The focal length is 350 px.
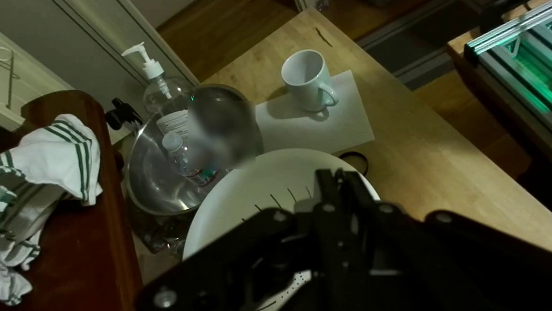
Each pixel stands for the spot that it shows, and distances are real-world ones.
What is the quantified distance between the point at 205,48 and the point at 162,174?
6.537ft

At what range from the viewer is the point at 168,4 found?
8.963 ft

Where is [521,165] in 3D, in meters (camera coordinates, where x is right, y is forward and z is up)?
(0.907, 1.298, -0.036)

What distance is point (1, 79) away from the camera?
0.80 m

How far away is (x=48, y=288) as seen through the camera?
0.52m

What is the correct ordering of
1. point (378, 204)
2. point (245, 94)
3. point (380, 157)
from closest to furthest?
point (378, 204)
point (380, 157)
point (245, 94)

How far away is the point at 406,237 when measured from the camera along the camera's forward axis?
0.10 metres

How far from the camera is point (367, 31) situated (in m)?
2.01

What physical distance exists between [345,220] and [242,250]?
3.8 cm

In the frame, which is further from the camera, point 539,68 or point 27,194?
point 539,68

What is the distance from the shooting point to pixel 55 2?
166.2cm

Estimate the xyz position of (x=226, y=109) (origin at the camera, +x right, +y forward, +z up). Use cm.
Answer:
(-8.8, 61.5, 8.2)

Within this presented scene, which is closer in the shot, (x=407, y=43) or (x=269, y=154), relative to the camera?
(x=269, y=154)

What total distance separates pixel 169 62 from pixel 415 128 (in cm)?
189.0

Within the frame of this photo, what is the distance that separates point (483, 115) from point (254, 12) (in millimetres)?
1639

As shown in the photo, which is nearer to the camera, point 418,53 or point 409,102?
point 409,102

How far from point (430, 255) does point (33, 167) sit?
546 millimetres

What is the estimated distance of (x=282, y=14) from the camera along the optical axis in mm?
2329

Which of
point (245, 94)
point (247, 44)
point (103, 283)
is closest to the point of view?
point (103, 283)

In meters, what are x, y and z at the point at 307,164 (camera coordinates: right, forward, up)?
(0.043, 0.477, -0.012)

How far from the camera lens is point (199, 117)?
0.62 metres

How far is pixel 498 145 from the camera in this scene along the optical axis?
1.38 meters

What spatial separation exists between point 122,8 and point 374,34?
1373 mm
